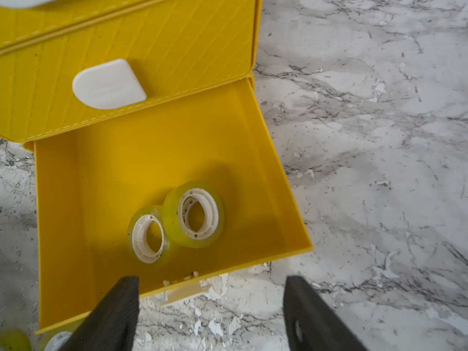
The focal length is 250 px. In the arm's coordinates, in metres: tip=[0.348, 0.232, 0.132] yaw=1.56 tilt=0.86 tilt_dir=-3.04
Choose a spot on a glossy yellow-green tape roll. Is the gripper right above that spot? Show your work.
Glossy yellow-green tape roll: pixel (186, 233)
Going straight down, the gripper lands at: (223, 276)
Gap right in the picture ≈ -0.023 m
Gap up in the picture ≈ 0.029 m
Picture right, in the arm's axes = (cos(yaw), sin(yaw)) = (cos(1.56), sin(1.56)) = (0.011, 1.000)
Picture up, in the arm's axes = (-sin(yaw), cos(yaw)) = (-1.000, 0.011)
Move = gap right · picture right + gap up · picture up = -0.023 · (0.011, 1.000) + 0.029 · (-1.000, 0.011) = (-0.029, -0.023) m
Target = tip + move = (0.348, 0.232) + (-0.029, -0.023) = (0.319, 0.209) m
Length of the move = √((-0.029)² + (-0.023)²) = 0.037 m
Lined up (within 0.02 m)? 0.037 ≥ 0.02, so no
